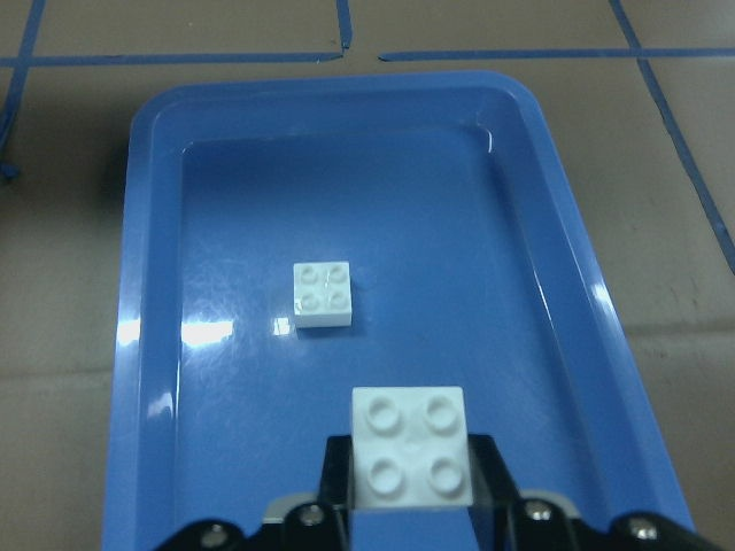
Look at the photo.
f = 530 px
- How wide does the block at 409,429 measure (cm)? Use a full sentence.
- The width across the block at 409,429 works out to 3.1 cm.
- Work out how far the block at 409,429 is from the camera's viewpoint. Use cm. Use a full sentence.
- The block at 409,429 is at a depth of 14.6 cm.
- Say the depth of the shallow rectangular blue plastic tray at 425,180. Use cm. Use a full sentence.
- The estimated depth of the shallow rectangular blue plastic tray at 425,180 from the camera is 36.3 cm.
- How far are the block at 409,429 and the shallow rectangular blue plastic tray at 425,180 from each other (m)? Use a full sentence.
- As the crow flies, the block at 409,429 to the shallow rectangular blue plastic tray at 425,180 is 0.243 m.
